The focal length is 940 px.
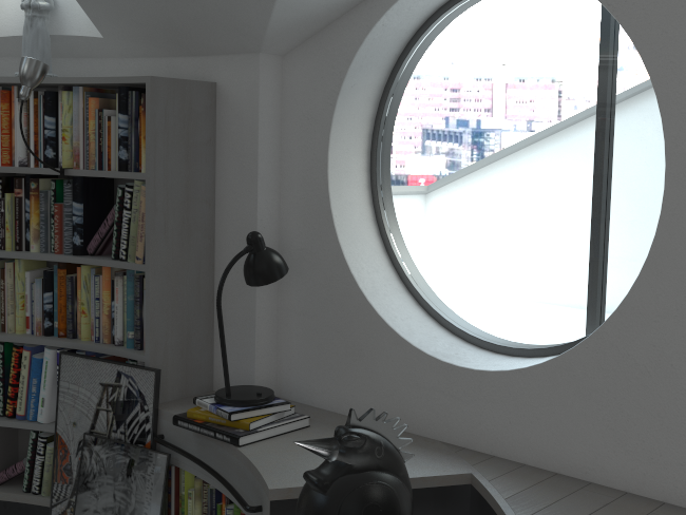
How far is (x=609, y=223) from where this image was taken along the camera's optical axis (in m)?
36.7

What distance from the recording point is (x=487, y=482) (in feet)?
10.2

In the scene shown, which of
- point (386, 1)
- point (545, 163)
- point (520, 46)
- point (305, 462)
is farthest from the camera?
point (520, 46)

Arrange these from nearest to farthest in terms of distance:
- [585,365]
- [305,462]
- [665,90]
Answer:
1. [665,90]
2. [585,365]
3. [305,462]

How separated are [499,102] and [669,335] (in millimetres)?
31583

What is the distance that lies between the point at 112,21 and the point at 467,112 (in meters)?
30.3

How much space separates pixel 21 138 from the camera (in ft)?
13.9

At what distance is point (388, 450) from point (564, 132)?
21306 millimetres

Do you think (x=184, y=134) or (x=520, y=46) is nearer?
(x=184, y=134)

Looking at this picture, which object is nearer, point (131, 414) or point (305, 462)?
point (305, 462)

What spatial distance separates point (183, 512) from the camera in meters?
3.93

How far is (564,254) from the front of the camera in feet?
75.3

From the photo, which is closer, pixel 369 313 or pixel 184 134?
pixel 369 313

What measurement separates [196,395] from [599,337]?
1890 millimetres

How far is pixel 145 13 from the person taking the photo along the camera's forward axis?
398 centimetres

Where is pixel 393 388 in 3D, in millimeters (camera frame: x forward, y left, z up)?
(3689, -199, -517)

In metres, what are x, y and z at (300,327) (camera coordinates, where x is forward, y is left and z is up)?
(4.03, 0.18, -0.30)

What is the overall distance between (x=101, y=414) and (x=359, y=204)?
1.41m

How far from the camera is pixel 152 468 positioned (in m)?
3.88

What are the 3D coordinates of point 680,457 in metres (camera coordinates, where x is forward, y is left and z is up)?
(2.88, -1.06, -0.63)

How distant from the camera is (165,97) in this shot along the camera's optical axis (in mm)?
3895

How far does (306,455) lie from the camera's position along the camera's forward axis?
3.37m

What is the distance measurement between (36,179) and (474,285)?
19.9 m
